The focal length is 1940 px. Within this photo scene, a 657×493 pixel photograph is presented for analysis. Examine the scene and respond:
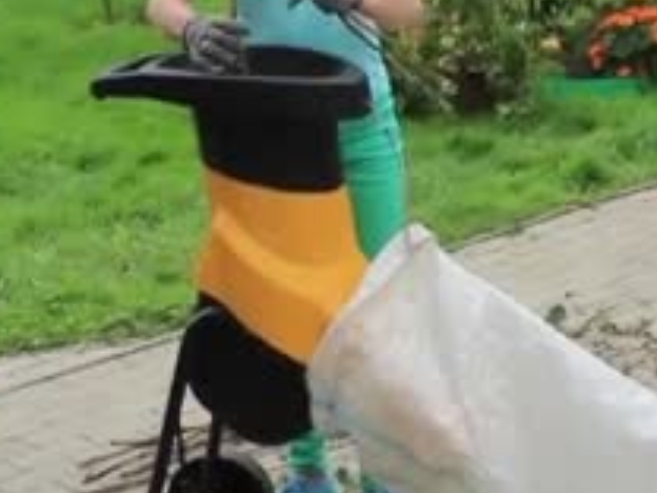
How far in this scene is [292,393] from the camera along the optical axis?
379 cm

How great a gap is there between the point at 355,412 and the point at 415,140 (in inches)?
202

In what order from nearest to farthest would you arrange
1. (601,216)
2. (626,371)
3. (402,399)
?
(402,399), (626,371), (601,216)

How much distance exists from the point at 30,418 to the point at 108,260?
1601 millimetres

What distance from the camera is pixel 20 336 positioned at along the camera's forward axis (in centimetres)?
607

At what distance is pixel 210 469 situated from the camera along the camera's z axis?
4.14 metres

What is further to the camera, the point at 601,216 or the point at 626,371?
the point at 601,216

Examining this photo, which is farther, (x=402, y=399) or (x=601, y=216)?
(x=601, y=216)

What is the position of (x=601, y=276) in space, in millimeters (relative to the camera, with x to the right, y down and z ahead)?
(906, 100, 6397)

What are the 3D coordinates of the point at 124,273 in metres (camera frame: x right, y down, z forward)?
(-0.70, 0.09, 6.70)

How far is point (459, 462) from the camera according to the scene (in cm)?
351

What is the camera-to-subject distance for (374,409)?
3.50 m

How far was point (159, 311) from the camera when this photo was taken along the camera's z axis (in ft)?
20.4

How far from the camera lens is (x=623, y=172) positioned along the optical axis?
308 inches

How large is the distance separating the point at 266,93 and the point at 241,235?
300 millimetres

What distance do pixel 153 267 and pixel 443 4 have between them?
2.60 meters

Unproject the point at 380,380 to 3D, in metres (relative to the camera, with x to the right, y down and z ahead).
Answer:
(0.09, 0.24, 3.47)

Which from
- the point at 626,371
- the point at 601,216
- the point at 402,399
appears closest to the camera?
the point at 402,399

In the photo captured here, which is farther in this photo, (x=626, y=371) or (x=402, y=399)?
(x=626, y=371)

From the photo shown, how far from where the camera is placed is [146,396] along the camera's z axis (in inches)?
214

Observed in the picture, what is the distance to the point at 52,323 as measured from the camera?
6.17 m

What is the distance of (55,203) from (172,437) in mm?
3961

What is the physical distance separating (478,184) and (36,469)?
3.17 metres
